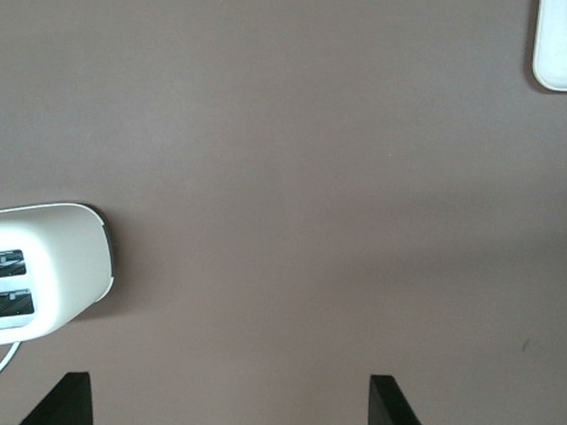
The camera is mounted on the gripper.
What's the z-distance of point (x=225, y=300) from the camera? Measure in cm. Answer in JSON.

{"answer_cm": 62.5}

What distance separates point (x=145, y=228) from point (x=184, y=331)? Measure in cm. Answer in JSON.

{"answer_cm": 14.9}

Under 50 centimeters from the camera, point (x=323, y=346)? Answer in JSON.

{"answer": false}

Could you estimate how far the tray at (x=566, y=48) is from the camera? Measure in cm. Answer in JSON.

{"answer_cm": 59.4}

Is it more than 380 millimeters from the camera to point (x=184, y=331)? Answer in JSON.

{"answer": true}

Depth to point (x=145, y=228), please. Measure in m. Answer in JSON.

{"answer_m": 0.613}

